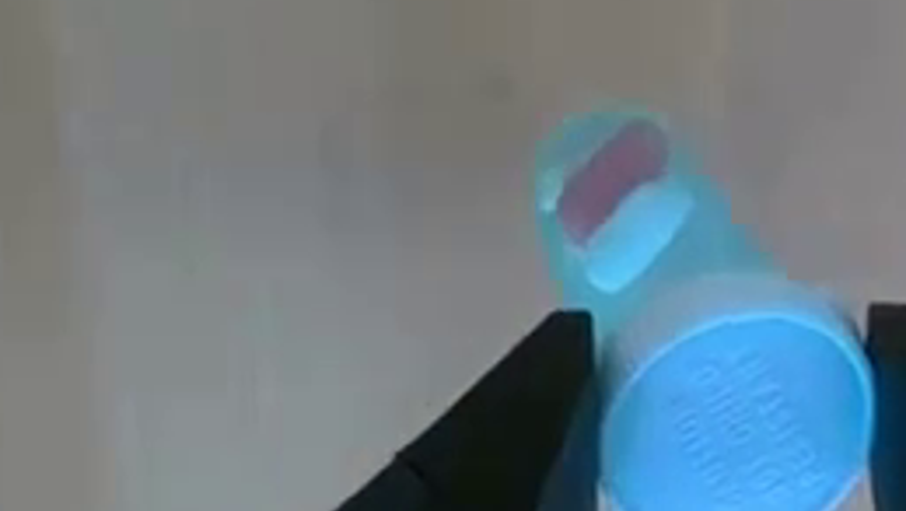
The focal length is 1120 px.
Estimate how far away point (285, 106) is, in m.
0.157
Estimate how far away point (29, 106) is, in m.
0.153
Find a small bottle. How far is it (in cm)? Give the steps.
Pixel: (732, 362)
Edges: (598, 353), (819, 297)
Size in pixels = sqrt((819 - 598)^2 + (353 - 297)^2) = 228 px
Real size ≈ 1.9 cm
Depth = focal length * real size / size in pixels = 1120 * 1.9 / 228 = 9.3 cm
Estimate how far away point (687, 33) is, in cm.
16.3
